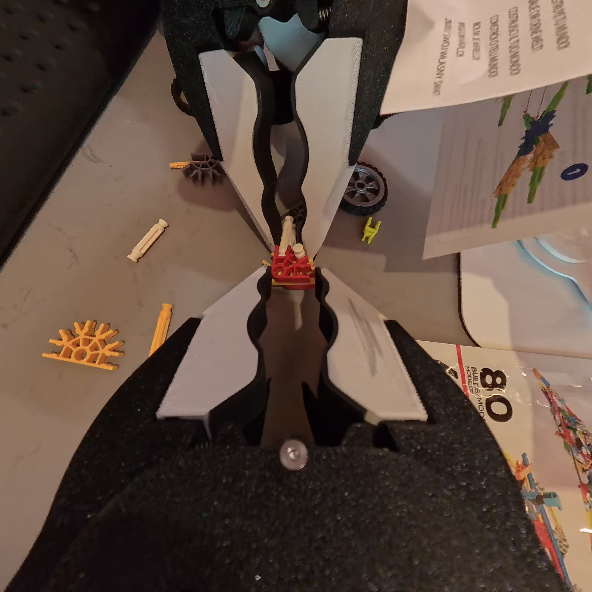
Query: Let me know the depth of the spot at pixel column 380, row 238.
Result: 18.9 cm
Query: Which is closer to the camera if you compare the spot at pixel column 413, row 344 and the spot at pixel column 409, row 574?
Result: The spot at pixel column 409, row 574
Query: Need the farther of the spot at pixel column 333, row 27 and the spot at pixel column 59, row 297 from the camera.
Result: The spot at pixel column 59, row 297
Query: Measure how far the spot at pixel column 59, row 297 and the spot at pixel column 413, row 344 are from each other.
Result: 19.6 cm
